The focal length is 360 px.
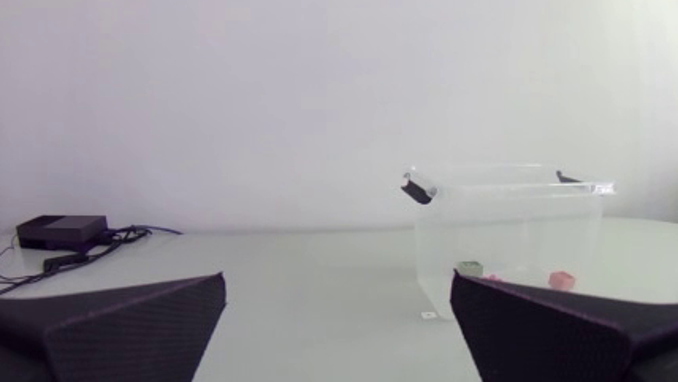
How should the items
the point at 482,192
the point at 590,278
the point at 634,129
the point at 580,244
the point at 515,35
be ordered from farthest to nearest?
the point at 634,129
the point at 515,35
the point at 590,278
the point at 580,244
the point at 482,192

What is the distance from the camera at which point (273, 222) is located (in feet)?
2.657

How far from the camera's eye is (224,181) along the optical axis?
2.575ft

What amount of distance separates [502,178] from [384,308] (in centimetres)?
28.8

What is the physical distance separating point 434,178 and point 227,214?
0.488 meters

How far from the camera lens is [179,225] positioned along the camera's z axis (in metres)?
0.799

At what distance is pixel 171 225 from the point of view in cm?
79.9

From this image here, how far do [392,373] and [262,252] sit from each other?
0.412 metres

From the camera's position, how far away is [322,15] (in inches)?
28.47

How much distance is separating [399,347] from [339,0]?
27.29 inches

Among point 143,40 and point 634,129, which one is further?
point 634,129

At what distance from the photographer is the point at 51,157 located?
0.743 metres

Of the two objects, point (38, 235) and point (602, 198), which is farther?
point (38, 235)

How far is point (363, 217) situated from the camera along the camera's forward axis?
2.687 feet

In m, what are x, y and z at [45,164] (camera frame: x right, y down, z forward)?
(-0.809, -0.074, 0.745)

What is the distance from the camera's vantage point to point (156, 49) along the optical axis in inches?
28.10

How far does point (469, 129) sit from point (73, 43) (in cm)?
102.8

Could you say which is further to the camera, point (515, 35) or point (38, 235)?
point (515, 35)

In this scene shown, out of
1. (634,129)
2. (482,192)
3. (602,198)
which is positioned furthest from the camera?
(634,129)

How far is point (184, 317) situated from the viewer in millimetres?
78

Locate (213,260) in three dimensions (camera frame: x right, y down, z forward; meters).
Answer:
(-0.237, 0.131, 0.639)

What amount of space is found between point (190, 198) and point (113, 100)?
31.8 cm

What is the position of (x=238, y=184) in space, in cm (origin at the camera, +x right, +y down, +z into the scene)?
(-22.7, -1.4, 78.9)
